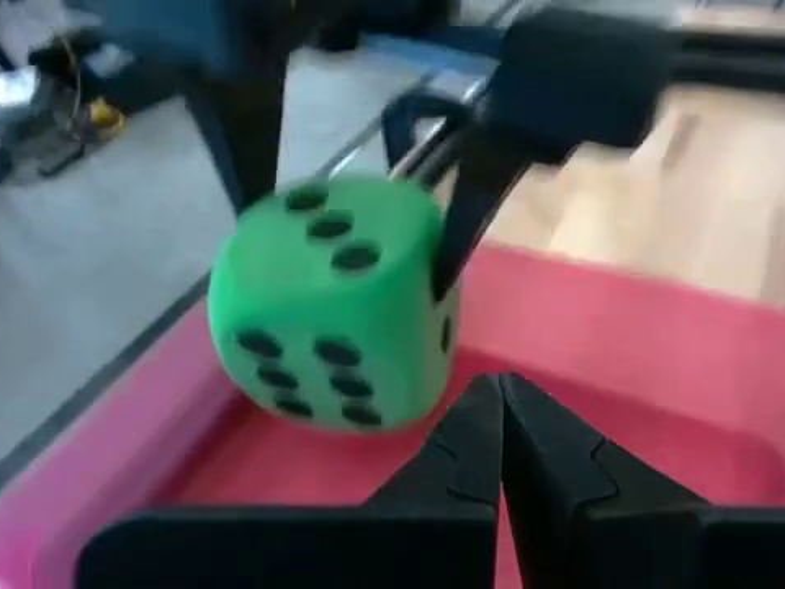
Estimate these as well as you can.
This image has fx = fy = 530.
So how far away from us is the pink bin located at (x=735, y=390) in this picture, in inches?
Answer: Close to 9.4 inches.
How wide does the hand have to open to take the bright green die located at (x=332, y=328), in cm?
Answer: Close to 8.8 centimetres.
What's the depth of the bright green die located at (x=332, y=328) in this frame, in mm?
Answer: About 166 millimetres from the camera.
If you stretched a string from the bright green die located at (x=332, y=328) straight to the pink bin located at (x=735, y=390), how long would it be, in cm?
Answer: They're about 18.4 centimetres apart.
